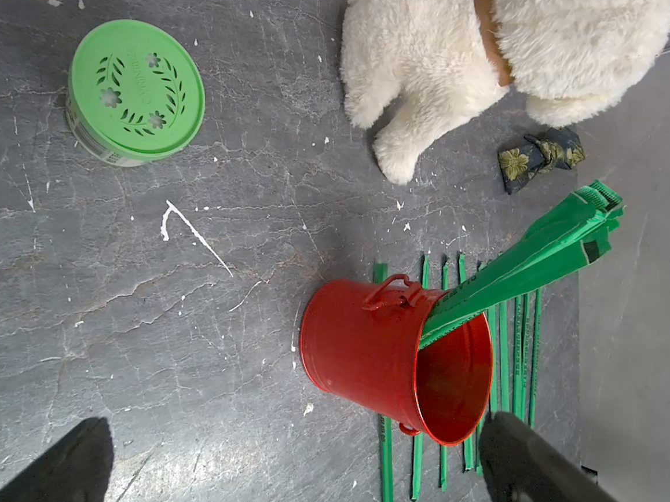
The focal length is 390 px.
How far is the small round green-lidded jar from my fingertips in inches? approx. 7 in
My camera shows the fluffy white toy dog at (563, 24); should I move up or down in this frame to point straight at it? up
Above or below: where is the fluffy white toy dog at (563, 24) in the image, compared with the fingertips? above
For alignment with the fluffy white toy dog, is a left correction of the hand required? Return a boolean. false
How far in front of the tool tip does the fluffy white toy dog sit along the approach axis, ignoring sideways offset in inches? approx. 9 in
